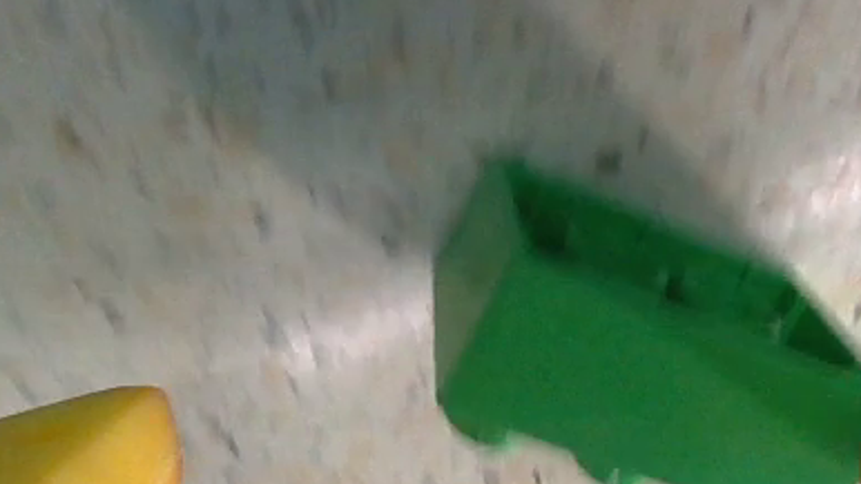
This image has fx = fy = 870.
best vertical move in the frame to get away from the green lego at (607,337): down
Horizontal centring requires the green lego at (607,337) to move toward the left.
